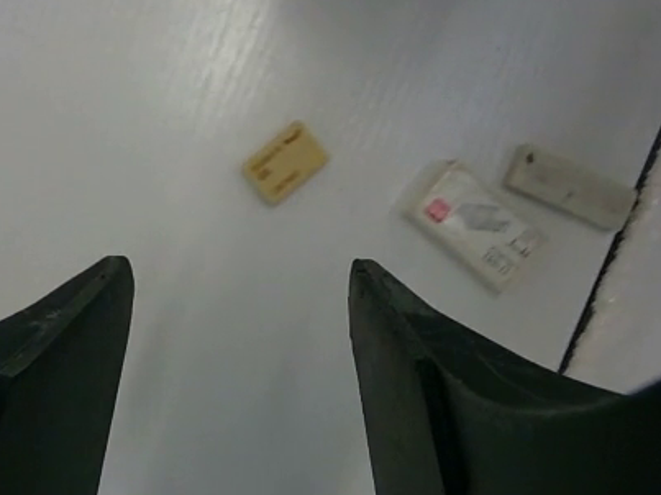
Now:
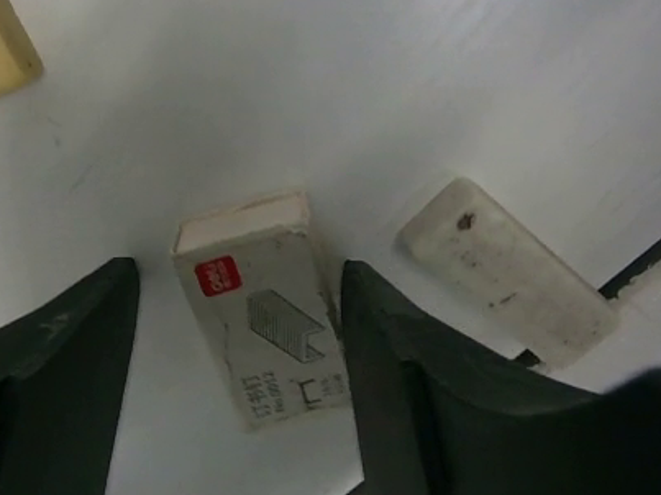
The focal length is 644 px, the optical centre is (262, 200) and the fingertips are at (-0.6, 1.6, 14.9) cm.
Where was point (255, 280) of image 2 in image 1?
[456, 203]
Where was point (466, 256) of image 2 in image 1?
[538, 176]
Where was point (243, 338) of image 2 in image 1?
[468, 236]
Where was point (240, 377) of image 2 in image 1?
[479, 258]
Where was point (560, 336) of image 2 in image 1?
[608, 208]
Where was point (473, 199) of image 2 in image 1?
[529, 147]
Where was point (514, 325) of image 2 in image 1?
[579, 208]
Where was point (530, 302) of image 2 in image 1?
[583, 193]
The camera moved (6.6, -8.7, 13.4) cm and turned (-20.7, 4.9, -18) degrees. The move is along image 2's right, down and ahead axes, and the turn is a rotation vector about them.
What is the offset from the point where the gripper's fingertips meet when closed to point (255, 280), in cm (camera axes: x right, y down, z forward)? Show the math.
Same point in image 1: (456, 203)
Lens distortion: small
Without the rotation = (456, 203) rotated by (20.7, -4.9, 18) degrees = (432, 22)
Disparity in y = 22 - 280 = -258 px
Pixels from centre = 22 - 200 = -178 px
Depth = (focal length * move down - pixels from centre * move ahead) / disparity = (644 * (-8.7) - (-178) * 13.4) / (-258) = (-5602.8 - (-2385.2)) / (-258) = -3217.6 / (-258) = 12.5 cm
Right of the camera = (x - centre x) * depth / focal length = (255 - 262) * 12.5 / 644 = -0.1 cm
Down from the camera = (y - centre y) * depth / focal length = (280 - 200) * 12.5 / 644 = 1.6 cm
Offset = (right, down, depth) - fingertips = (-0.1, 1.6, 12.5) - (-0.6, 1.6, 14.9) = (0.5, 0.0, -2.4) cm
Between the fingers? no
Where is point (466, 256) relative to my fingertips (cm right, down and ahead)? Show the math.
Same point in image 1: (538, 176)
Lens distortion: small
Without the rotation = (538, 176) rotated by (20.7, -4.9, 18) degrees = (520, 22)
Disparity in y = 22 - 256 = -234 px
Pixels from centre = 22 - 200 = -178 px
Depth = (focal length * move down - pixels from centre * move ahead) / disparity = (644 * (-8.7) - (-178) * 13.4) / (-234) = (-5602.8 - (-2385.2)) / (-234) = -3217.6 / (-234) = 13.8 cm
Right of the camera = (x - centre x) * depth / focal length = (466 - 262) * 13.8 / 644 = 4.4 cm
Down from the camera = (y - centre y) * depth / focal length = (256 - 200) * 13.8 / 644 = 1.2 cm
Offset = (right, down, depth) - fingertips = (4.4, 1.2, 13.8) - (-0.6, 1.6, 14.9) = (5.0, -0.4, -1.1) cm
Between the fingers? maybe
